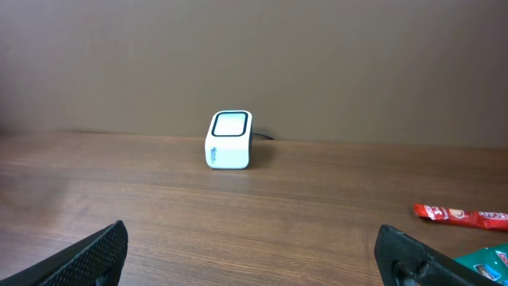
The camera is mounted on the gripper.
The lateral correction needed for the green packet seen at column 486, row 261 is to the right.
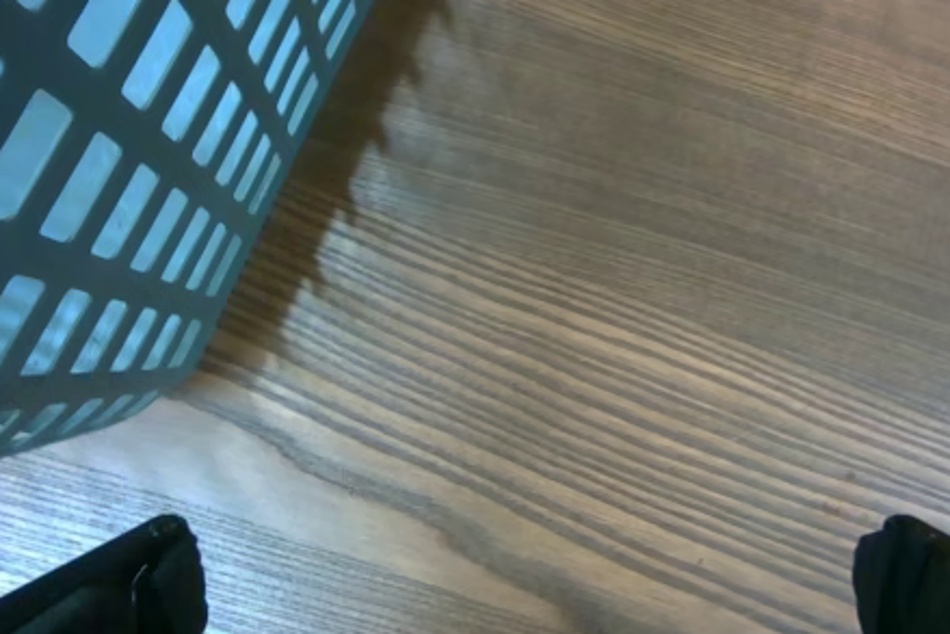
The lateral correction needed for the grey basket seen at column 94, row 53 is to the left.
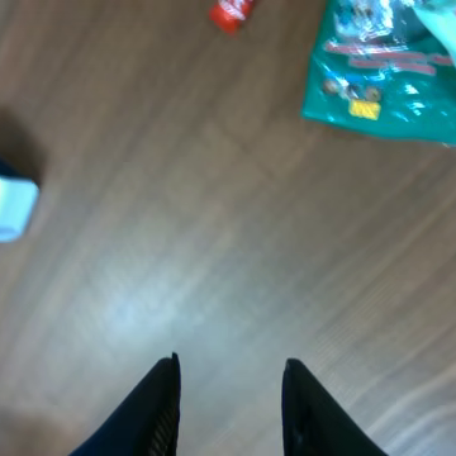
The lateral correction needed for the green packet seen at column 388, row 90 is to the right.
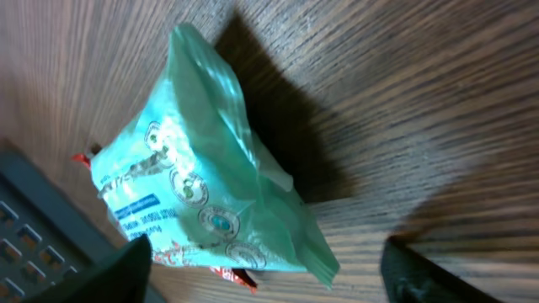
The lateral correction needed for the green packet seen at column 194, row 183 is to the left.
